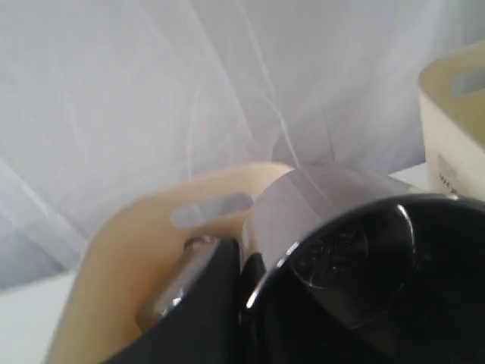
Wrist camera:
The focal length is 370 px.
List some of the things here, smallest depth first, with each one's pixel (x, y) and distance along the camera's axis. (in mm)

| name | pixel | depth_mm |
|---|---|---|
| beige plastic bin | [454, 127] | 292 |
| beige plastic bin | [132, 254] | 312 |

